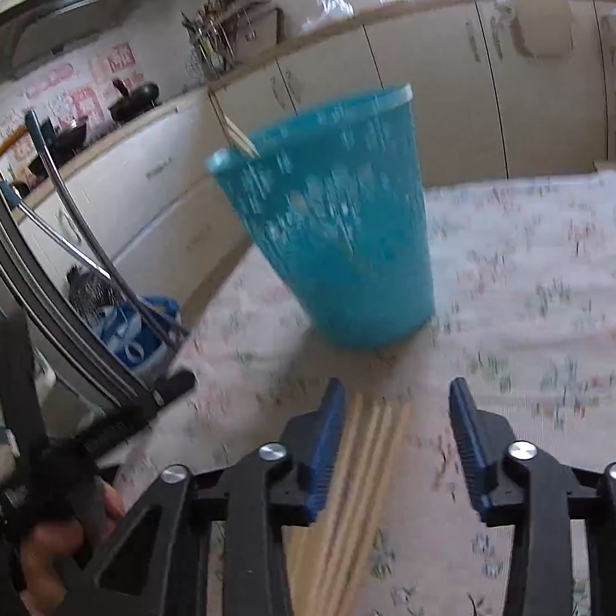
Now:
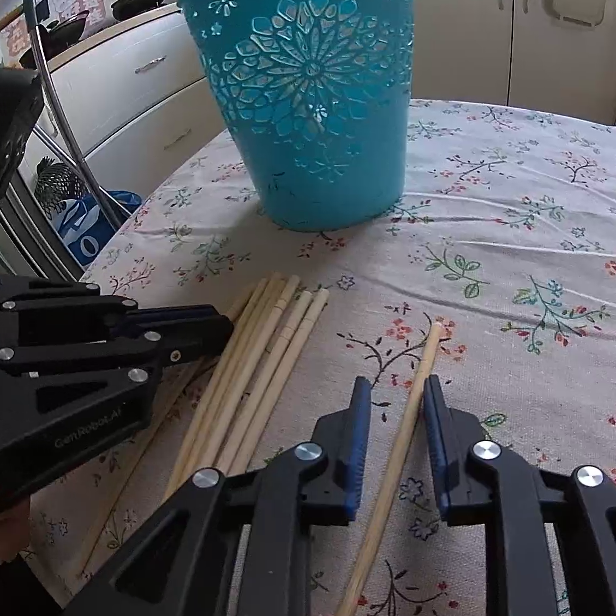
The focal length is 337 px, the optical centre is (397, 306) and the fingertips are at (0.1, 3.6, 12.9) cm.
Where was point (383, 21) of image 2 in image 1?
[395, 172]
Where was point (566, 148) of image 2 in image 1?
[566, 218]
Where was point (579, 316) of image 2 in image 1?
[593, 386]
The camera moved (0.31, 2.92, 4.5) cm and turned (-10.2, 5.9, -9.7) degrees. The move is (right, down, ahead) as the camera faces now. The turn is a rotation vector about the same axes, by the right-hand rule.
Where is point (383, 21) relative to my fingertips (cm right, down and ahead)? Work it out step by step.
In image 1: (395, 172)
Lens distortion: too large to triangulate
Depth by eye ≈ 11.2 cm
Right of the camera ≈ -0.6 cm
Down from the camera ≈ -13.1 cm
From the fingertips = (right, down, depth) - fingertips = (-0.6, -13.1, 11.2) - (0.1, 3.6, 12.9) = (-0.7, -16.7, -1.7) cm
Between the fingers? no
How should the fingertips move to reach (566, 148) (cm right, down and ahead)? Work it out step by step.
In image 1: (566, 218)
Lens distortion: too large to triangulate
Depth by eye ≈ 25.2 cm
Right of the camera ≈ 15.3 cm
Down from the camera ≈ -14.3 cm
From the fingertips = (right, down, depth) - fingertips = (15.3, -14.3, 25.2) - (0.1, 3.6, 12.9) = (15.2, -17.9, 12.3) cm
Between the fingers? no
